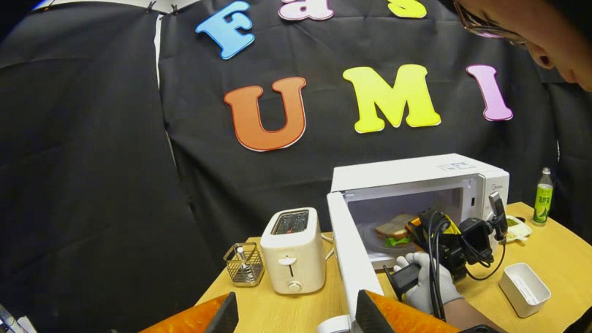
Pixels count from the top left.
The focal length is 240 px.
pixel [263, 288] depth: 0.475 m
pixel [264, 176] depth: 0.822 m
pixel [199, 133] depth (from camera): 0.805 m
